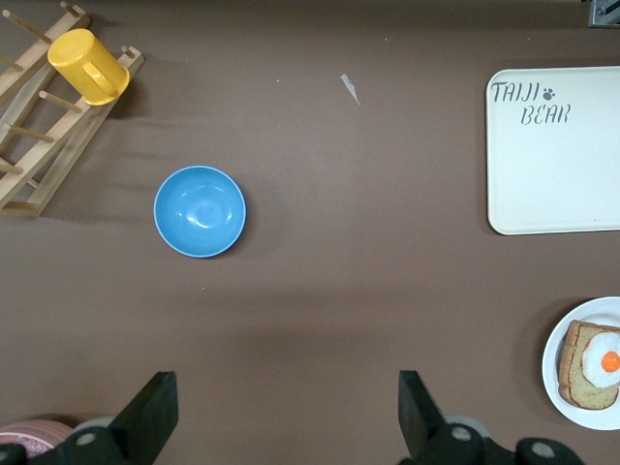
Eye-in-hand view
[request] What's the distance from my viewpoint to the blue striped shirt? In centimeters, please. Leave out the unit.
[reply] no blue striped shirt visible
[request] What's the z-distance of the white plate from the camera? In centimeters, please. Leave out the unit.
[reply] 60.7
